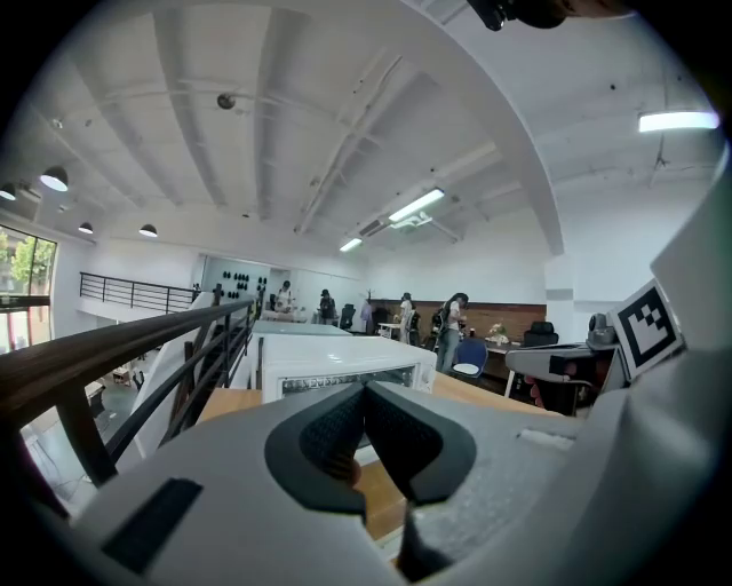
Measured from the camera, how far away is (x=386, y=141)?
203.8cm

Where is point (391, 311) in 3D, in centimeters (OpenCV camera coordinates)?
(79.5, 48.7, 493.8)

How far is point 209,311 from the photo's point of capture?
75.2 cm

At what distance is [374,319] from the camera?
4400 millimetres

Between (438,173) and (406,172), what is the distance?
55.3 cm

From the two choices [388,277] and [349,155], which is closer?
[349,155]

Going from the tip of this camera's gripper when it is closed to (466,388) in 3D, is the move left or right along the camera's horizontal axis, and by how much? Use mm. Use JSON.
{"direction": "right", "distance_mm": 537}

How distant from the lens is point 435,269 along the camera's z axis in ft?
12.83

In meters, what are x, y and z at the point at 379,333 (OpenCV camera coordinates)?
(0.376, 0.965, 4.262)

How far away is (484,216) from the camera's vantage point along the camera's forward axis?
2819mm

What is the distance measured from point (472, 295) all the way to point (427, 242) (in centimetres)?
183.6

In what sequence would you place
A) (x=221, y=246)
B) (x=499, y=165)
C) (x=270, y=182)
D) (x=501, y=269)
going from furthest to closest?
(x=221, y=246)
(x=270, y=182)
(x=501, y=269)
(x=499, y=165)

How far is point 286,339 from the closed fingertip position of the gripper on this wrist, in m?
0.40

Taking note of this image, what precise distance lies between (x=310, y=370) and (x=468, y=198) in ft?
11.70

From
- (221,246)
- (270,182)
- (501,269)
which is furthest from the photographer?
(221,246)

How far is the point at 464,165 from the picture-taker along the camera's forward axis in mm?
1895

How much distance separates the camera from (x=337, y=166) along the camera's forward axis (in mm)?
2491

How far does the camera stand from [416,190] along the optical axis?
2.76 m

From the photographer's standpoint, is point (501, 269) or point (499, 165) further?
point (501, 269)

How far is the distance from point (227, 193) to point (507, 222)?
6.55 meters

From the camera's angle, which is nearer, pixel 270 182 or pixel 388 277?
pixel 270 182

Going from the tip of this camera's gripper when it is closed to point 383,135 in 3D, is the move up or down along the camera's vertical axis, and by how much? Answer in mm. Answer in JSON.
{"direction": "up", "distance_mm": 2314}

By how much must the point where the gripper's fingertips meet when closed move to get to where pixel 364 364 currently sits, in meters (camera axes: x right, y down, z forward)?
(-0.007, 0.086, 0.224)

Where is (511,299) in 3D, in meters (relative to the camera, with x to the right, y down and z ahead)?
(2.496, 0.072, 2.419)

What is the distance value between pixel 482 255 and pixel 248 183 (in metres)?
5.19

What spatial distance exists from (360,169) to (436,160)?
51.01 inches

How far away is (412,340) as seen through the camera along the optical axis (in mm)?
3464
